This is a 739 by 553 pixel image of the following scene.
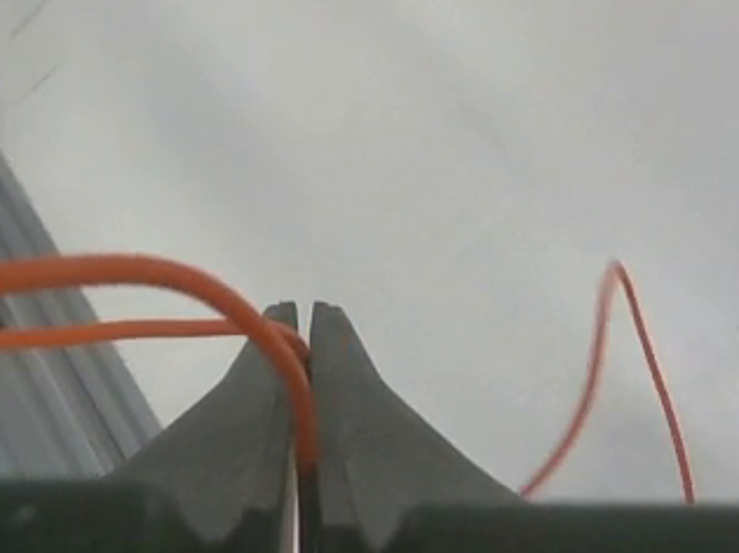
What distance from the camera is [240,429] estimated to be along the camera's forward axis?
0.094 m

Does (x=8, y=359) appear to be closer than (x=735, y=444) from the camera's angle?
No

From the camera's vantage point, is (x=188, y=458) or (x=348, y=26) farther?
(x=348, y=26)

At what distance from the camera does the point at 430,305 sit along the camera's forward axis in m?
0.397

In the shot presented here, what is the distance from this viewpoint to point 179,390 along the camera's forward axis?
43.4 centimetres

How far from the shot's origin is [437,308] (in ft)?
1.298

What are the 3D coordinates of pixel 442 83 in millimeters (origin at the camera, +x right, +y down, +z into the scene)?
(32, -88, 413)

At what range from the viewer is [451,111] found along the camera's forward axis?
409 mm

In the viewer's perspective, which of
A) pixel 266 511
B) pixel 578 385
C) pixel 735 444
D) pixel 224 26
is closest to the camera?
pixel 266 511

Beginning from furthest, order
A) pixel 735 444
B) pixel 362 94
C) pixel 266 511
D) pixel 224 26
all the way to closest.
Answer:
pixel 224 26 → pixel 362 94 → pixel 735 444 → pixel 266 511

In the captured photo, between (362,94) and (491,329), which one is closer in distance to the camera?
(491,329)

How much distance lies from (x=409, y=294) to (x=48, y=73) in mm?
254

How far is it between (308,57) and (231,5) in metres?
0.058

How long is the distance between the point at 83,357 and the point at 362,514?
0.413 meters

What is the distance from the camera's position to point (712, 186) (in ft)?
1.198

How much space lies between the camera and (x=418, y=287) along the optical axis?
15.75 inches

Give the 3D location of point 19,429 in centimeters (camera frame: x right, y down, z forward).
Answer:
(-18.0, 7.9, 46.4)

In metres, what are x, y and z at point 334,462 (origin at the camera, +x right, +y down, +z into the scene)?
(-0.003, 0.017, 0.087)

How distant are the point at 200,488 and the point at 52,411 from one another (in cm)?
41.0

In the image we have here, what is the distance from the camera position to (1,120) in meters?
0.509

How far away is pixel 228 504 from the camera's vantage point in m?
0.074

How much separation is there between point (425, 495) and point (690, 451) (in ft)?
0.987

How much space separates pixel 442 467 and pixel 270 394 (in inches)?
1.08
